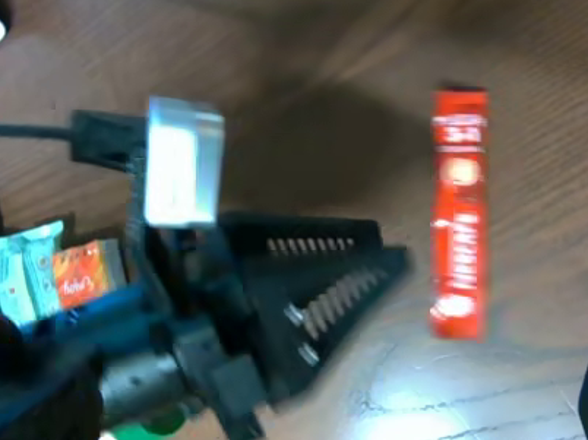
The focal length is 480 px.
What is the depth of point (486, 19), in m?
0.303
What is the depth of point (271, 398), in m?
0.196
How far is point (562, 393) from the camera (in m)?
0.291
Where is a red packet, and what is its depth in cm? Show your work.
Position in the image: (461, 123)
Opposite edges: (458, 338), (462, 90)
Size in the image = √((462 − 458)² + (338 − 90)²) = 248 px
True size ≈ 16.2 cm
Distance from the camera = focal length × true size / size in the image = 480 × 16.2 / 248 = 31.4 cm
